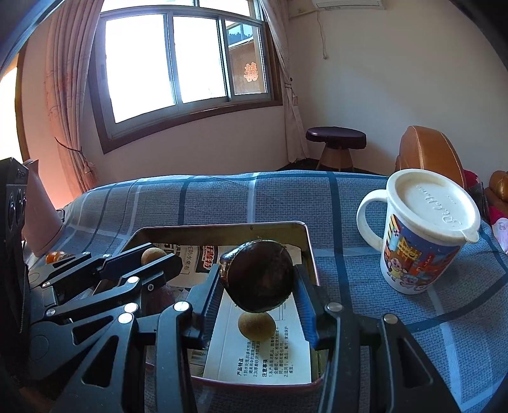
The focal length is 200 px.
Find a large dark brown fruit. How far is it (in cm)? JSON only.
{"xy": [256, 271], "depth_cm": 10.0}
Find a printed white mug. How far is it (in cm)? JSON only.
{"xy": [411, 257], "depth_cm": 11.8}
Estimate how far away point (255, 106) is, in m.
1.672
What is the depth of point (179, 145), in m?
1.260
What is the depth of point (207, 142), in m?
1.438
